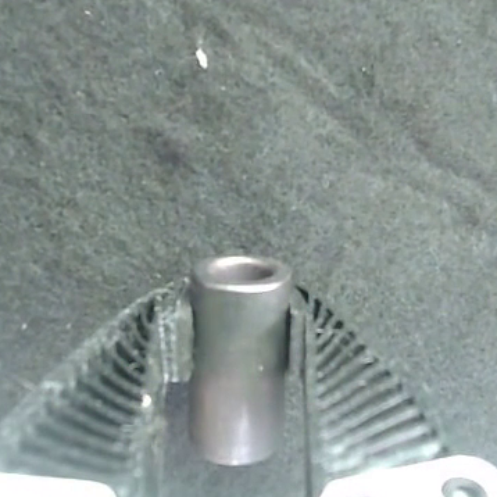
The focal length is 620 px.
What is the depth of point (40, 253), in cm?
13.1
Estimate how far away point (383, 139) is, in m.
0.14
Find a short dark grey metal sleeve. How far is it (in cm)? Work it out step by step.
Pixel: (239, 293)
Opposite edges: (240, 256), (240, 464)
Apparent span = 464 - 256 = 208 px
Actual span: about 4.0 cm
Distance = focal length * actual span / apparent span = 620 * 4.0 / 208 = 11.9 cm
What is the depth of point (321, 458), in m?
0.08
